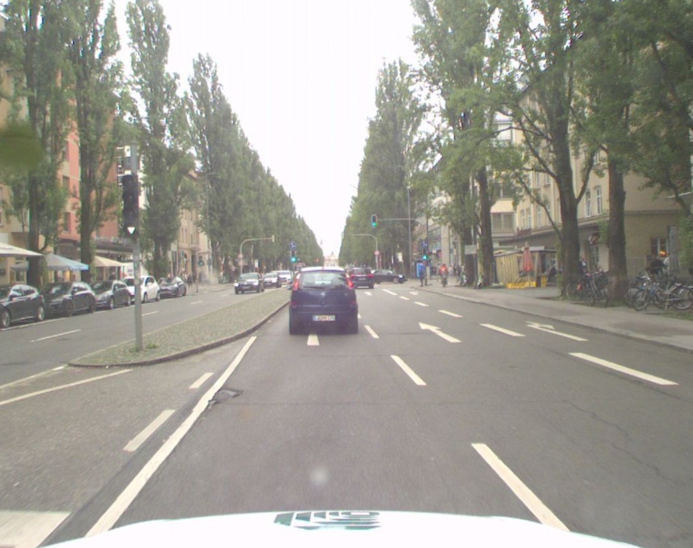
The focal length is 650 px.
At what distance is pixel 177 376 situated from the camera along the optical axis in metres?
9.32

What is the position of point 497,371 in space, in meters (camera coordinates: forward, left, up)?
(9.66, -2.20, -1.41)

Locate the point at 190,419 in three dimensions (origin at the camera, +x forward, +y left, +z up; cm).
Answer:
(659, 163, -148)

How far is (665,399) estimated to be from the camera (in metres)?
7.42

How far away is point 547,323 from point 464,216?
3173 centimetres

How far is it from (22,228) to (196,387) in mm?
39520

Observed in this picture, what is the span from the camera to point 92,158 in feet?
139

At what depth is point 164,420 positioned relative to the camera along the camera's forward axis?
6484 mm

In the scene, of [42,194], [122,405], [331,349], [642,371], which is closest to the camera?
[122,405]

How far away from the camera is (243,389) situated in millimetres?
8338

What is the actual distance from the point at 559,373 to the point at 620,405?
2272 mm

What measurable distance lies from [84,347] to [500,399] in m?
9.65

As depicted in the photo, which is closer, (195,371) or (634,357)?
(195,371)

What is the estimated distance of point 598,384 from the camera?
8414 millimetres

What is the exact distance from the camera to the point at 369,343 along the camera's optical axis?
13.6 meters

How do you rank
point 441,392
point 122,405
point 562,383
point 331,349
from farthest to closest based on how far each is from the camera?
point 331,349 > point 562,383 > point 441,392 > point 122,405

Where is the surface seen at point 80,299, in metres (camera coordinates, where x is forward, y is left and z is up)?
(27.02, 11.41, -1.08)

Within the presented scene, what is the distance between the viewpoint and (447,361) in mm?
10692

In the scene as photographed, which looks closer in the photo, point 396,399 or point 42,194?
point 396,399

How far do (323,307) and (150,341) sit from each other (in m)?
3.88

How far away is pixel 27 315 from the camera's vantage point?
2217 centimetres

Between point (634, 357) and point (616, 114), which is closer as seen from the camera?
point (634, 357)

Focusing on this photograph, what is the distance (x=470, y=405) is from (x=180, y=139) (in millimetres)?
55753
